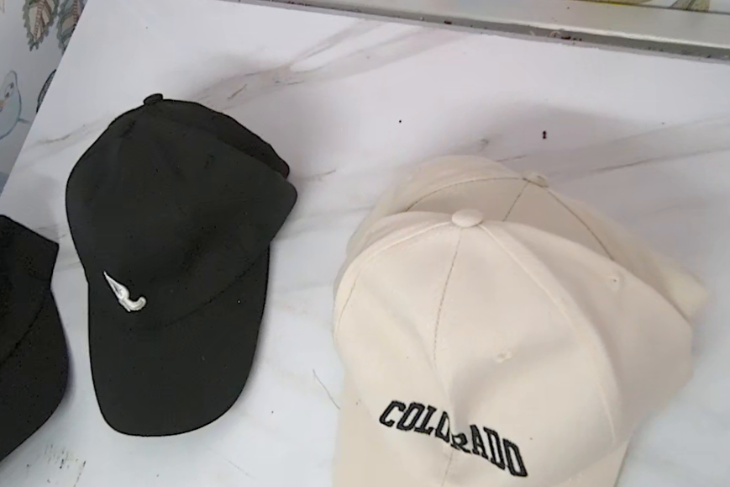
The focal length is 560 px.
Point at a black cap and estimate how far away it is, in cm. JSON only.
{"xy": [182, 198], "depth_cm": 37.8}
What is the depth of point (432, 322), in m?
0.271
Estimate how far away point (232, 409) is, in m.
0.435
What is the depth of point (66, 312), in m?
0.536
